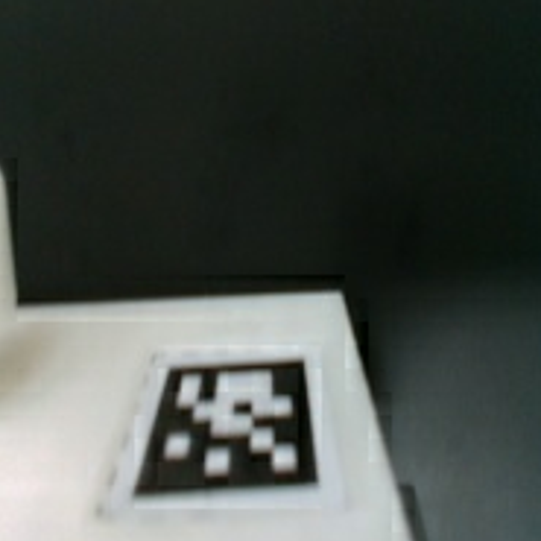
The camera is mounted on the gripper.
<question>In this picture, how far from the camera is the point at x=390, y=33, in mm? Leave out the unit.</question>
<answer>80</answer>
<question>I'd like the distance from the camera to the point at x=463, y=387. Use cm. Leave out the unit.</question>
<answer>9.1</answer>
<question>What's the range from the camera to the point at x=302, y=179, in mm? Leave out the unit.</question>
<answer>84</answer>
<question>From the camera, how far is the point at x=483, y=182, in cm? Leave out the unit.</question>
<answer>8.5</answer>
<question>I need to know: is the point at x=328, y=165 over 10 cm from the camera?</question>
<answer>no</answer>
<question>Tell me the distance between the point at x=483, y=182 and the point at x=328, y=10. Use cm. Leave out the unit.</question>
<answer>3.4</answer>
